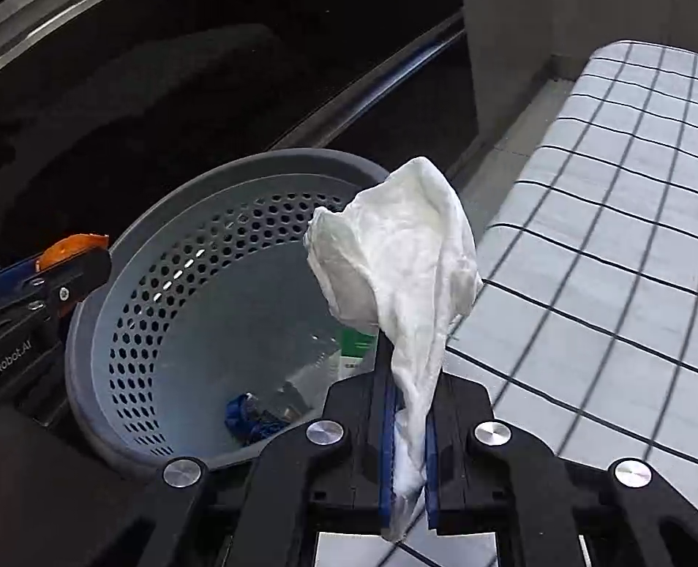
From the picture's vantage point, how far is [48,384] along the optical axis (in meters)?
0.388

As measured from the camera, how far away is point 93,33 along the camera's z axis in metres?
0.305

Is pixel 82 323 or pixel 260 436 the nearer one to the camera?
pixel 82 323

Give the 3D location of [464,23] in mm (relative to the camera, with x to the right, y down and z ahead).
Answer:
(206, -485, 719)

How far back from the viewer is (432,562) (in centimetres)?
16.5

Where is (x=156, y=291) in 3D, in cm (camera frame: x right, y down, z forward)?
(-17.2, 1.0, 37.7)

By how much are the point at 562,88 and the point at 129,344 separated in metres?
1.268

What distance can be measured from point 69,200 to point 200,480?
1.276ft

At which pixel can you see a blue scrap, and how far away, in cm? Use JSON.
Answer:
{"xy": [249, 416], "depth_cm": 45.4}

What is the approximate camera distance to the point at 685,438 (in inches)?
6.26

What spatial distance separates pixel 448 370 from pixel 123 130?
1.176 feet

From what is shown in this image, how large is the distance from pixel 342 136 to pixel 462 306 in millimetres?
536

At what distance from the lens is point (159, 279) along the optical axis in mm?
377

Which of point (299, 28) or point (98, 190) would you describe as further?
point (299, 28)

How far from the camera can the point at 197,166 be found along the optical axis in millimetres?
456

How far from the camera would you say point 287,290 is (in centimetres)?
44.7

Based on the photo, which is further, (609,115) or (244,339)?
(244,339)

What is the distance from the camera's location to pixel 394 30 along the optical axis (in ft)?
1.947

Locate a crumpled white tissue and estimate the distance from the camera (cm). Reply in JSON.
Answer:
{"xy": [402, 248], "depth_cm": 12.1}
